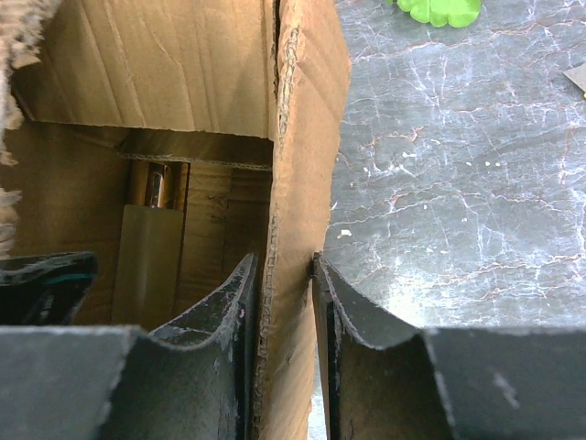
In this image, the depth of pixel (526, 315) is roughly 262 millimetres.
The camera's distance to pixel (548, 154) is greater than its distance to pixel (289, 215) by 138 millimetres.
The depth at pixel (311, 29) is 119 millimetres.
The distance of pixel (289, 215) from pixel (311, 29) is about 62 millimetres.
Comparing how far pixel (41, 194) and pixel (176, 178) are from the camera, the nearer is pixel (41, 194).
